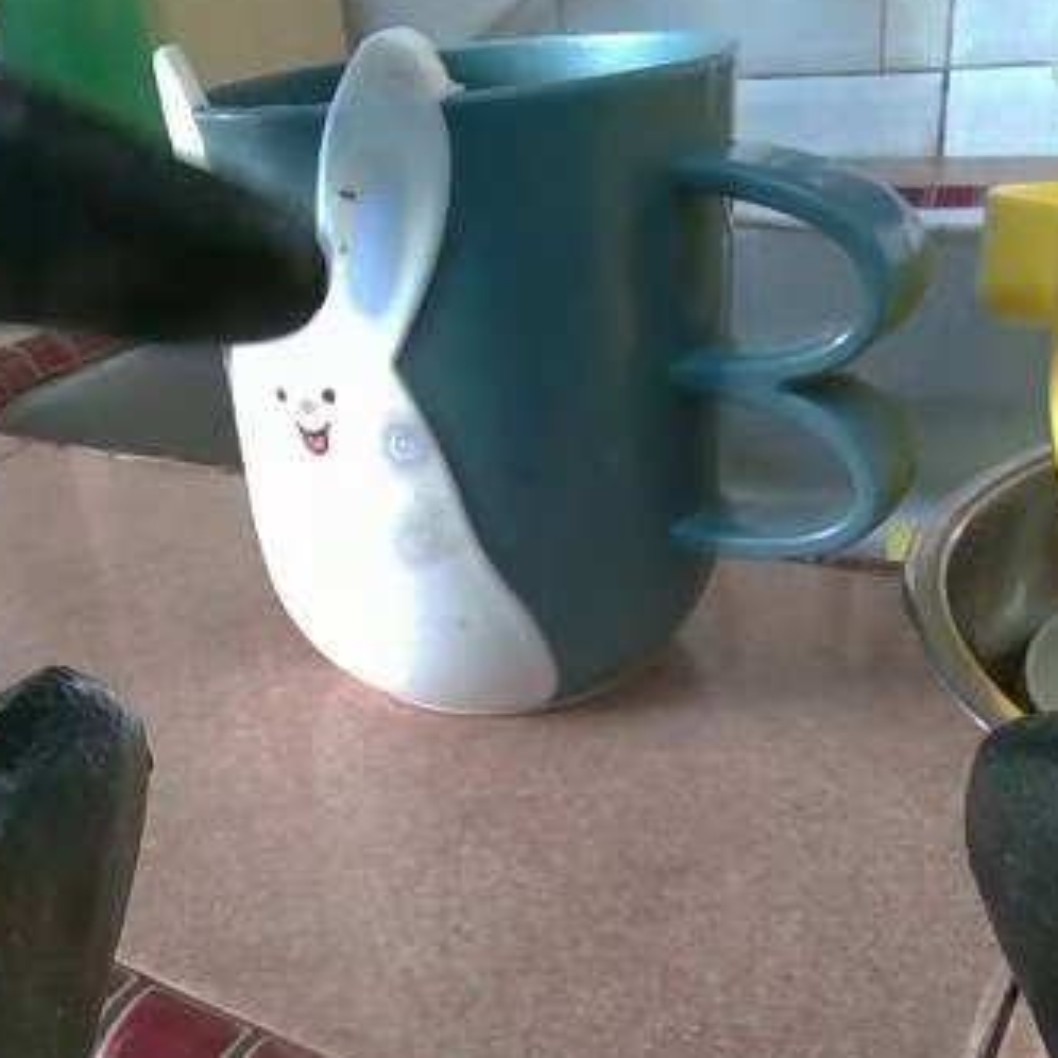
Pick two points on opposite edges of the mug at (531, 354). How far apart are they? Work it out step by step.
Physical size ~ 9.6 cm
Edge pixels: (236, 416), (922, 274)
Size in pixels = sqrt((922 - 236)**2 + (416 - 274)**2) = 701 px
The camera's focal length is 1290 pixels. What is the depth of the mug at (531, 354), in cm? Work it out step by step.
Distance from the camera = focal length * physical size / size in pixels = 1290 * 9.6 / 701 = 17.7 cm
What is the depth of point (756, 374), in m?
0.171
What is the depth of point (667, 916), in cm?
16.8
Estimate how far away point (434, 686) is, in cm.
20.4
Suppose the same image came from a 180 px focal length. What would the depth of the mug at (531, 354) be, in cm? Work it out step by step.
Distance from the camera = focal length * physical size / size in pixels = 180 * 9.6 / 701 = 2.5 cm
